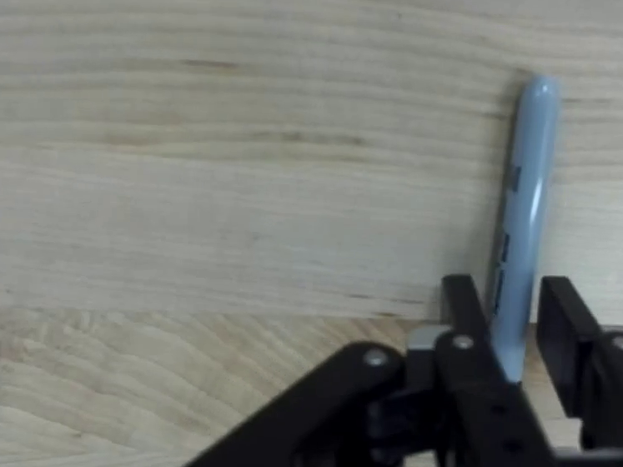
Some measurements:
camera range to the pen at pixel (533, 147):
6.1 in
d(the point at (523, 456), the pen at pixel (533, 147)):
3.8 in
the point at (524, 331) observed depth:
6.6 in
the point at (314, 203) camera distance:
6.6 in
the point at (583, 180) depth estimate:
6.6 in
the point at (314, 203) ↔ the point at (524, 331) distance:
2.7 in
closest between the point at (523, 456) and the point at (540, 356):
the point at (523, 456)
